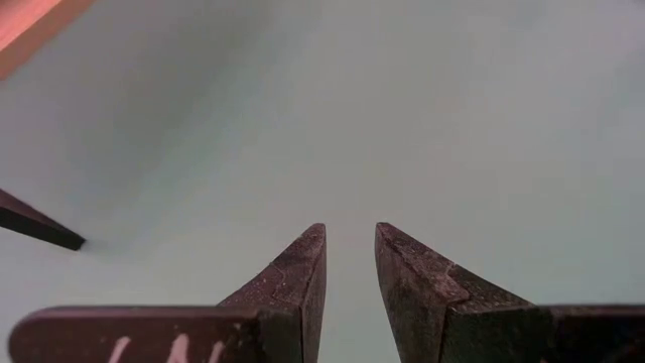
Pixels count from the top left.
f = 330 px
Estimate the distance that separates the spot at pixel 161,298 and the spot at pixel 363,73. I need it in centimeters.
Answer: 28.1 cm.
what depth is the spot at pixel 363,73 at
I need it in centimeters.
Answer: 34.3 cm.
Depth of the spot at pixel 67,119 from the viewer? I need it in centimeters.
Answer: 31.0 cm.
Between the spot at pixel 535,245 and the spot at pixel 333,65, what's the distance? I need it in centimeters.
Answer: 25.9 cm.
The spot at pixel 333,65 is how far from the camera? I need it in centimeters.
Answer: 34.5 cm.
